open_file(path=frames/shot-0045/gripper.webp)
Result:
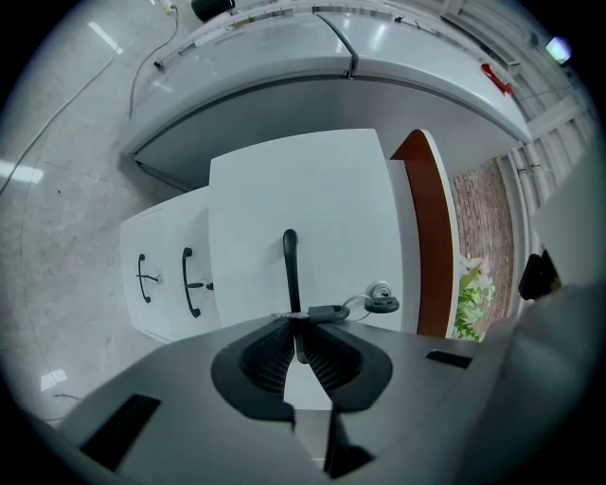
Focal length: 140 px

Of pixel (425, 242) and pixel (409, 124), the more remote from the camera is pixel (409, 124).
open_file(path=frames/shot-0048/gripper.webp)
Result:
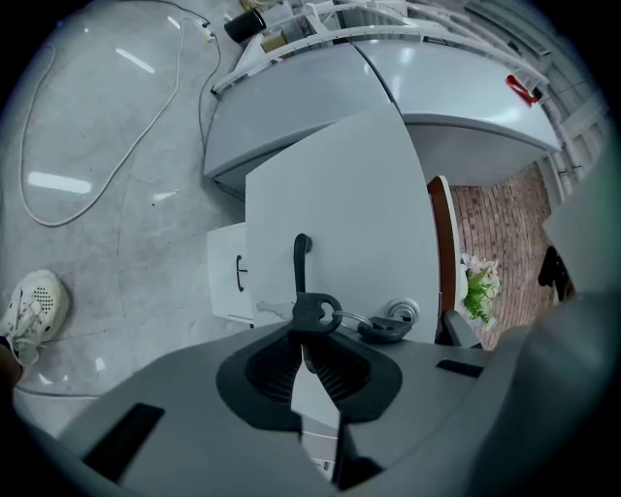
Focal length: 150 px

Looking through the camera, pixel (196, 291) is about 17.4 inches away.
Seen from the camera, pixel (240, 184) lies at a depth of 24.0 inches.
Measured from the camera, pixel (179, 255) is 15.8 inches away.
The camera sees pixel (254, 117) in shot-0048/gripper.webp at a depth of 15.5 inches.
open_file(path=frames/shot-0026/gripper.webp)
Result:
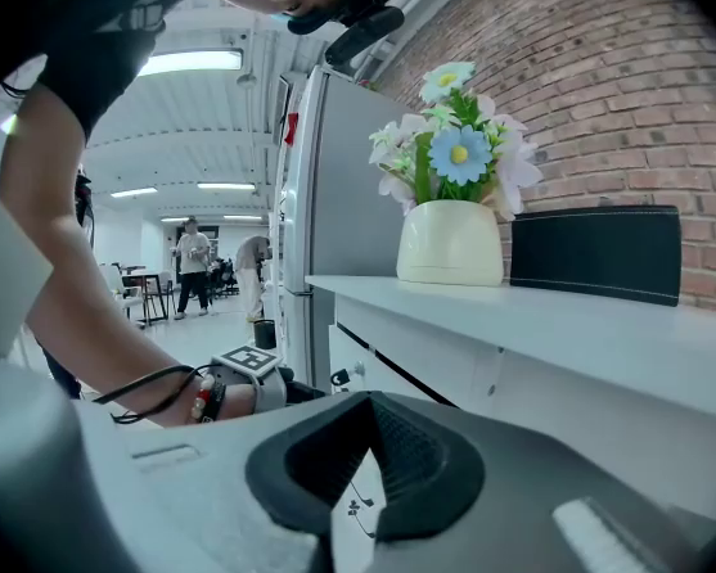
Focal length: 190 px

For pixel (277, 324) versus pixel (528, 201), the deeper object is pixel (277, 324).
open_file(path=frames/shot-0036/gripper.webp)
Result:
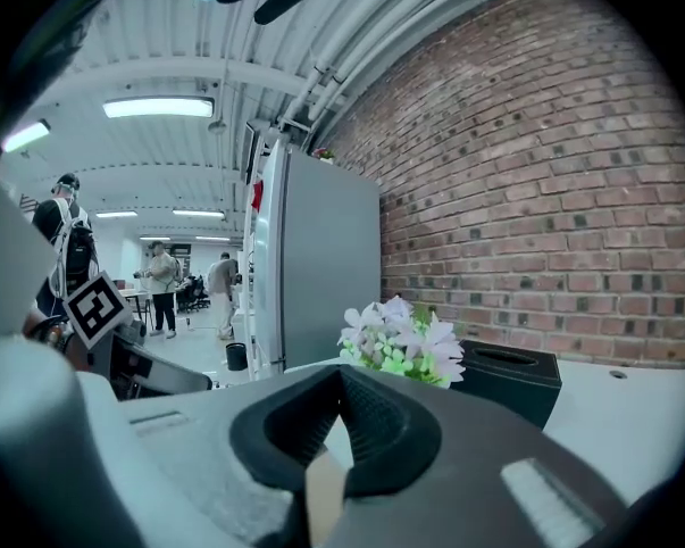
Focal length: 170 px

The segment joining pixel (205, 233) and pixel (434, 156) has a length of 161.2 inches.
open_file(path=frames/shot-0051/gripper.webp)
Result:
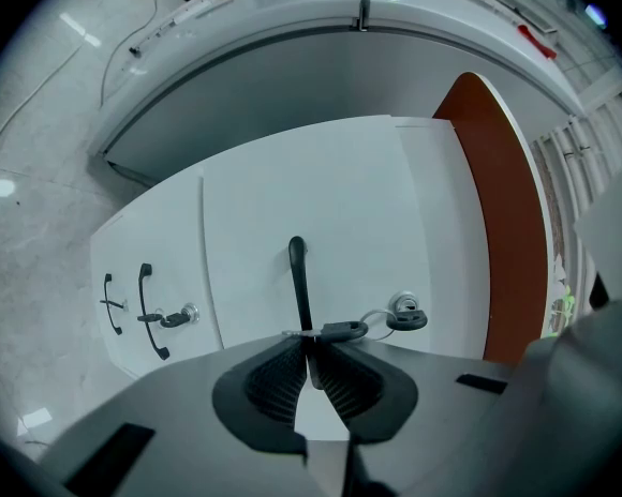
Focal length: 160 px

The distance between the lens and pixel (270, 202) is 5.1 inches.
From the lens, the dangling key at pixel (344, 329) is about 3.6 inches away.
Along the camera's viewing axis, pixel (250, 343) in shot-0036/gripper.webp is 38.0 inches out.
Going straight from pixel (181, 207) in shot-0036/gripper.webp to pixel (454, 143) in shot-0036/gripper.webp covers 171.8 inches.
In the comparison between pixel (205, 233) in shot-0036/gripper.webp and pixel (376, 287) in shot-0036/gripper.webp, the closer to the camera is pixel (376, 287) in shot-0036/gripper.webp.
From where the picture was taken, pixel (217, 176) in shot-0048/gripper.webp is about 20.3 inches away.
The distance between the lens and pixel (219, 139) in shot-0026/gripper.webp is 84.9 inches.
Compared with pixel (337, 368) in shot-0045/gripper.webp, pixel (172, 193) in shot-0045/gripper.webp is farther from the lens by 16.4 inches.
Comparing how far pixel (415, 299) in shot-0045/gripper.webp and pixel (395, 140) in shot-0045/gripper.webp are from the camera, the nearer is pixel (415, 299) in shot-0045/gripper.webp.
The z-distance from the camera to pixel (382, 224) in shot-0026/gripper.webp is 26.3 inches.
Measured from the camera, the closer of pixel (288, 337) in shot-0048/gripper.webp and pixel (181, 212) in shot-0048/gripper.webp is pixel (288, 337) in shot-0048/gripper.webp.
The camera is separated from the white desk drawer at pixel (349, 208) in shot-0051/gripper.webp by 4.8 inches.
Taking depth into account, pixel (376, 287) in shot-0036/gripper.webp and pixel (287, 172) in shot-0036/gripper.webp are 25.0 inches apart.
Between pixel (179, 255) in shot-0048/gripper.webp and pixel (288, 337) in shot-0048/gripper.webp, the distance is 20.8 inches.
